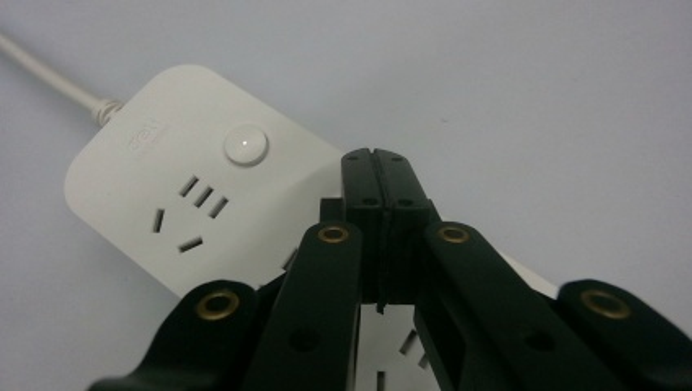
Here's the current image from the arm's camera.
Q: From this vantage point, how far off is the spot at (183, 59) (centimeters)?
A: Approximately 17.0 cm.
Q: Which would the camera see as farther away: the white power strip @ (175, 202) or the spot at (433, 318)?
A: My answer is the white power strip @ (175, 202).
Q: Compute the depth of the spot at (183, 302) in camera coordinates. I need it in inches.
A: Roughly 2.4 in.
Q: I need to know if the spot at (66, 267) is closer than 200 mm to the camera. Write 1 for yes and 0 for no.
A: 1
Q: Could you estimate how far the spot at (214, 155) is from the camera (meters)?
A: About 0.120 m.
